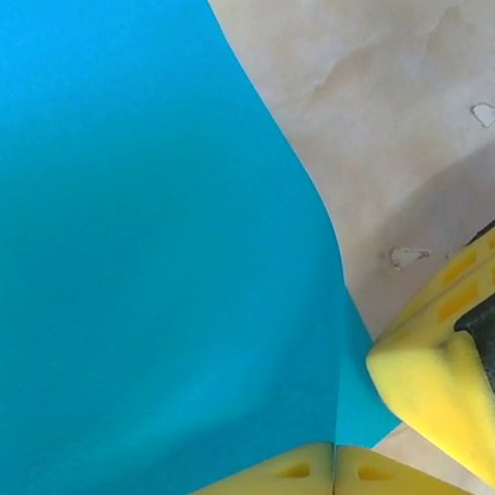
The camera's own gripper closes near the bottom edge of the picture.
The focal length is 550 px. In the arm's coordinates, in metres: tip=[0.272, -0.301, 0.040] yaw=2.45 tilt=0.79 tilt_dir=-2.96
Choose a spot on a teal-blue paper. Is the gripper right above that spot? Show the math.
Teal-blue paper: pixel (126, 324)
Going straight down, the gripper lands at: (271, 450)
Gap right in the picture ~ -0.030 m
Gap up in the picture ~ 0.026 m
Picture right, in the arm's axes = (cos(yaw), sin(yaw)) = (cos(2.45), sin(2.45)) = (-0.770, 0.638)
Picture up, in the arm's axes = (-sin(yaw), cos(yaw)) = (-0.638, -0.770)
Move = gap right * picture right + gap up * picture up = -0.030 * (-0.770, 0.638) + 0.026 * (-0.638, -0.770) = (0.007, -0.039) m
Target = tip + move = (0.272, -0.301) + (0.007, -0.039) = (0.279, -0.340) m
Length of the move = sqrt(0.007**2 + (-0.039)**2) = 0.040 m
Lined up (within 0.02 m)? 0.040 >= 0.02, so no
